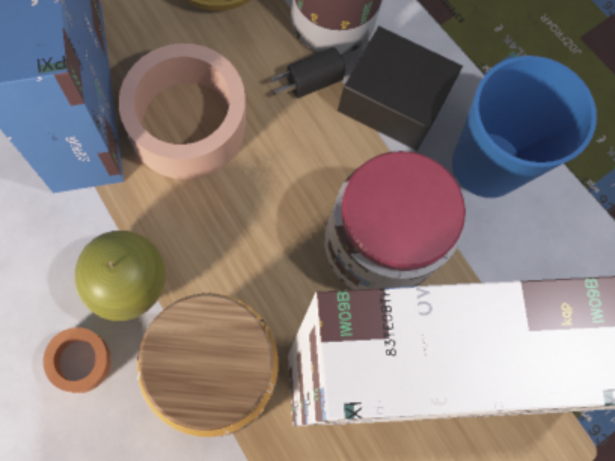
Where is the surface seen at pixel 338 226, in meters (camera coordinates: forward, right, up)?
(0.530, 0.021, 0.003)

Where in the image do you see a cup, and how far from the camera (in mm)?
(522, 124), 616 mm

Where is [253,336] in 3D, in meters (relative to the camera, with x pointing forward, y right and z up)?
(0.453, -0.032, -0.063)

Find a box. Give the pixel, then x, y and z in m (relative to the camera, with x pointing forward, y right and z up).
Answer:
(33, 18), at (0.432, -0.162, 0.126)

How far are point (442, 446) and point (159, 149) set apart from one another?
309 mm

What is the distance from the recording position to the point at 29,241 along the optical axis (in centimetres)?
59.7

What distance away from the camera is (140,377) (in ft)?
1.455

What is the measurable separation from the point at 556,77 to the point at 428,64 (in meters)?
0.100

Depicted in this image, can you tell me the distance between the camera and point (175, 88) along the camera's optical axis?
2.102 ft

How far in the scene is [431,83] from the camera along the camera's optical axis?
60.3cm

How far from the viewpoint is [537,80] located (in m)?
0.566

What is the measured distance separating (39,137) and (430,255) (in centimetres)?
27.4

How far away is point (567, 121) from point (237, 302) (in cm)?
28.4

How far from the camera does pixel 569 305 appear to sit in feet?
1.087

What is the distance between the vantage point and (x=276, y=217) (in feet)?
2.024

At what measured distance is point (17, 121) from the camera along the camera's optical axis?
469 mm
